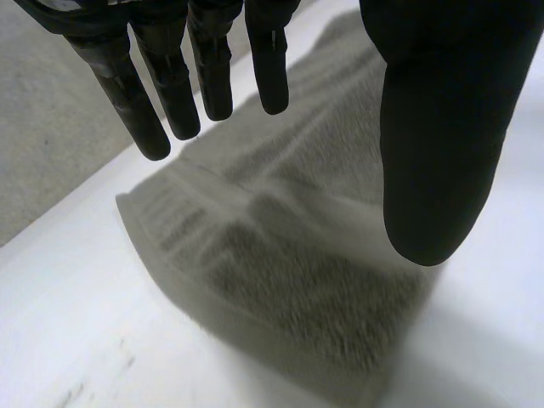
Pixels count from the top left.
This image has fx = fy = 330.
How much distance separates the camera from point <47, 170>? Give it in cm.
65.5 cm from the camera.

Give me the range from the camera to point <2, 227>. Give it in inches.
It's roughly 25.0 in from the lens.

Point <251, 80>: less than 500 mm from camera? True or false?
False

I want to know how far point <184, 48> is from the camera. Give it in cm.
Maybe 74.9 cm.

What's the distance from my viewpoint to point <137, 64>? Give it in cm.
Roughly 70.0 cm from the viewpoint.

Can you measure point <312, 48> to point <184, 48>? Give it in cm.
It's about 29.1 cm.

